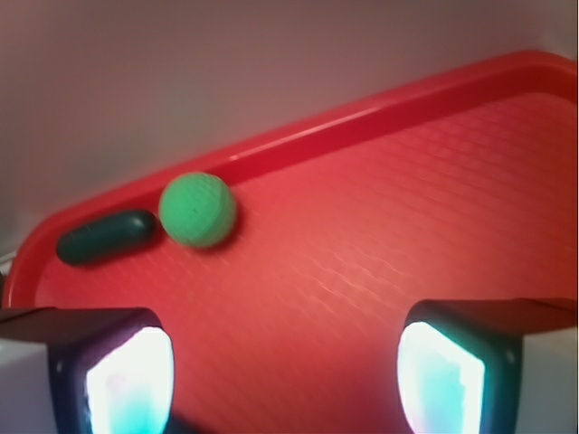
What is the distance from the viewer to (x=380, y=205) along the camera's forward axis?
184 mm

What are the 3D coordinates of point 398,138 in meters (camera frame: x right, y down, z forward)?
(0.081, -0.054, 0.193)

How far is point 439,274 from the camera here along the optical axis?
0.537 feet

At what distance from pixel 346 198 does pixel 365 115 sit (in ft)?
0.179

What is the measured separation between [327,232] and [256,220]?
4.9 cm

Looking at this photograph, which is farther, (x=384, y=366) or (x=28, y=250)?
(x=28, y=250)

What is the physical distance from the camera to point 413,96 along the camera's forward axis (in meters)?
0.184

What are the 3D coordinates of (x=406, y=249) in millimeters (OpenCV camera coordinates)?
(77, 16, 173)

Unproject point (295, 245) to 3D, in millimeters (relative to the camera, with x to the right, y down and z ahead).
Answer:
(13, 15, 190)

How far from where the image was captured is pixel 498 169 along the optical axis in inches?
6.75

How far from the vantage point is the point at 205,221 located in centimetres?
17.8

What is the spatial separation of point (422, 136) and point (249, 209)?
12.3cm

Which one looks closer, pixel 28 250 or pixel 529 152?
pixel 529 152

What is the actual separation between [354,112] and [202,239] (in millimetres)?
125

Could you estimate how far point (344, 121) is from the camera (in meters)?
0.190

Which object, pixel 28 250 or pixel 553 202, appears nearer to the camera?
pixel 553 202

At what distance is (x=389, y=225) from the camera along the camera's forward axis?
179 mm

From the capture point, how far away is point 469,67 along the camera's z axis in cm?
18.0

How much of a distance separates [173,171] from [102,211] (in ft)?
0.213

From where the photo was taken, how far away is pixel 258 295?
187 millimetres

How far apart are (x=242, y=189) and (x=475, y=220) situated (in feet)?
0.483
